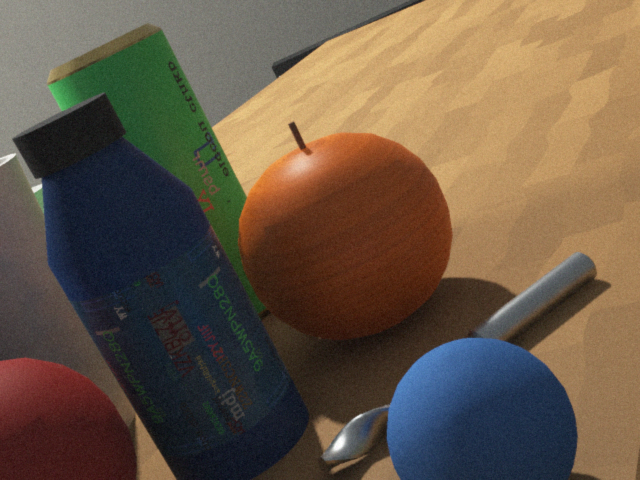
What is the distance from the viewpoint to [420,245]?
0.973 feet

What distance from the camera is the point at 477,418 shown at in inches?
7.22

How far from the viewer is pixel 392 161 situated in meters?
0.30

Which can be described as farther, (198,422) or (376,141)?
(376,141)

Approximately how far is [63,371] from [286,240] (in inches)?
3.23

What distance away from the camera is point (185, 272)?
0.26 m

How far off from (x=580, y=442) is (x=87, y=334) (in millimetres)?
195

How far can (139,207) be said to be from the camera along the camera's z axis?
25.1cm

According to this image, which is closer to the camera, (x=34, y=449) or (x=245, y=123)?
(x=34, y=449)

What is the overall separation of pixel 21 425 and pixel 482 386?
125 mm

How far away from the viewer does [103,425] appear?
252 millimetres

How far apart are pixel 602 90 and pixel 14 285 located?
12.69 inches

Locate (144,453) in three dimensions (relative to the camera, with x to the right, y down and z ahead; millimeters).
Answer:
(-64, 78, 322)

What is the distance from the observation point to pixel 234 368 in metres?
0.27

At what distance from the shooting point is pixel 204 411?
0.26m

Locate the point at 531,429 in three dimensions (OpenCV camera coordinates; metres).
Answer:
(0.044, 0.039, 0.184)

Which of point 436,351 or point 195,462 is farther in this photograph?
point 195,462
